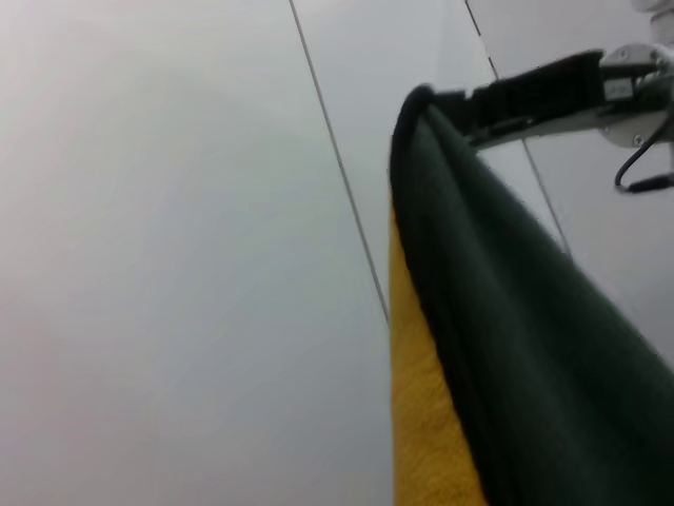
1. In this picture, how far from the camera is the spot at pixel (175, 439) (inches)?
19.0 in
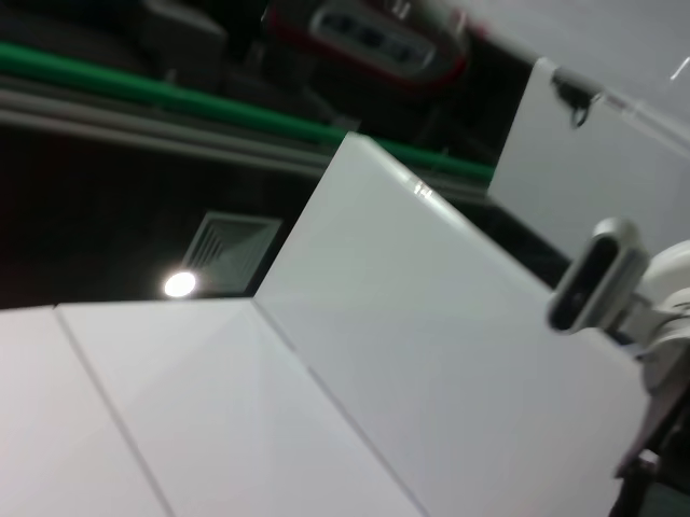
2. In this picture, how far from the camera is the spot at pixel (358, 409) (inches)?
40.5 in
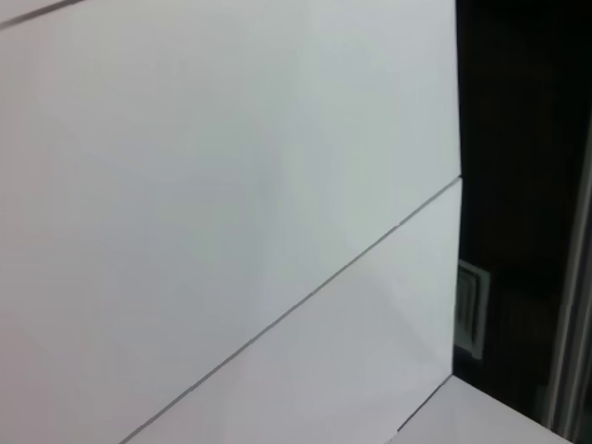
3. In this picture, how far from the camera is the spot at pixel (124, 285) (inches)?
24.9 in
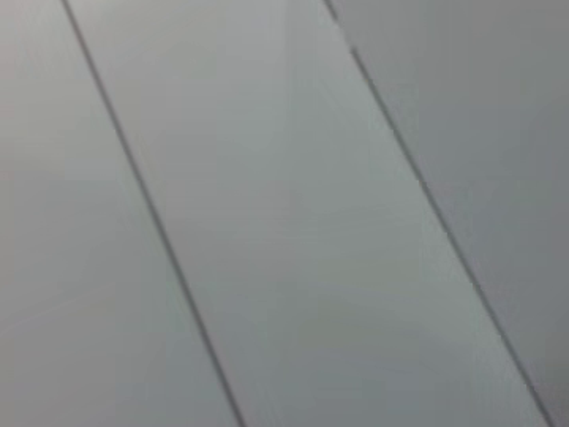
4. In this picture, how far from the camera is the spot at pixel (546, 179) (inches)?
35.4 in
